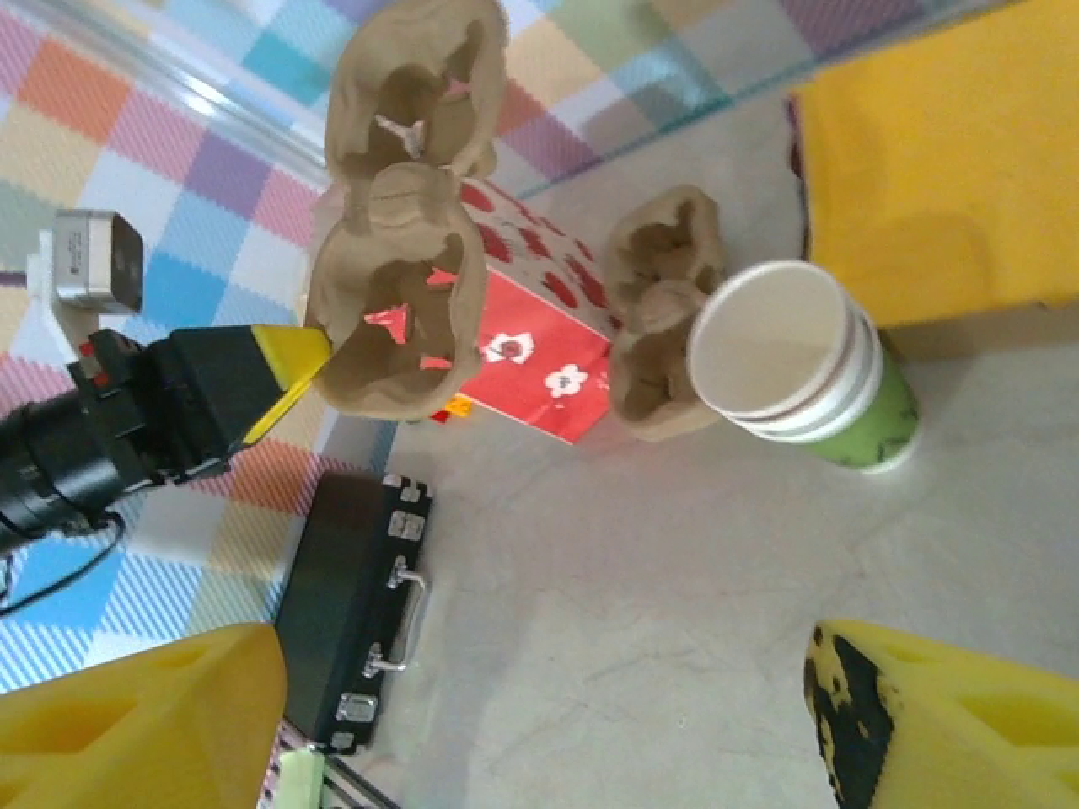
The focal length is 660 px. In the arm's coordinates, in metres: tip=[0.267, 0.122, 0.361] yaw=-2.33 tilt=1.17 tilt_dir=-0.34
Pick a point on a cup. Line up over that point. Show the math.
Cup: pixel (788, 358)
Going straight down, the gripper lands at: (1066, 760)
Gap right in the image ~ -0.029 m
Gap up in the image ~ 0.172 m
Image right, in the arm's axes = (cos(yaw), sin(yaw)) = (cos(-2.33), sin(-2.33)) = (-0.688, -0.725)
Image up, in the arm's axes = (-sin(yaw), cos(yaw)) = (0.725, -0.688)
Move = gap right * image right + gap up * image up = -0.029 * (-0.688, -0.725) + 0.172 * (0.725, -0.688) = (0.145, -0.097) m
New position = tip + move = (0.267, 0.122) + (0.145, -0.097) = (0.412, 0.025) m
Length of the move = sqrt(0.145**2 + (-0.097)**2) = 0.174 m
Lined up before the move (within 0.02 m)? 0.174 >= 0.02, so no
